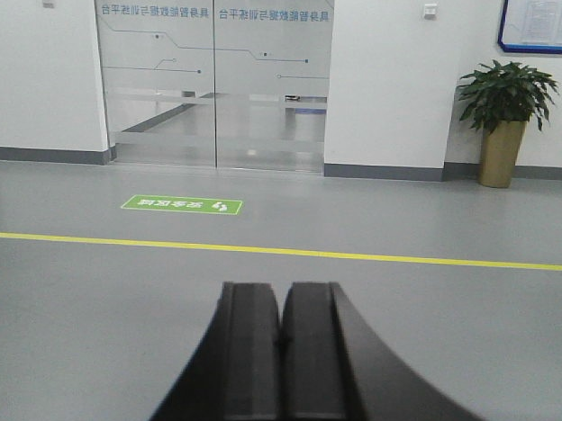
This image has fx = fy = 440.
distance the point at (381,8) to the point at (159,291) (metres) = 2.5
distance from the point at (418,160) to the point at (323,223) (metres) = 1.3
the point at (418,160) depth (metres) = 3.5
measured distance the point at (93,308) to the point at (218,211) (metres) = 1.1
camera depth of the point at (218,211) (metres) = 2.8
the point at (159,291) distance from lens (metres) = 1.9
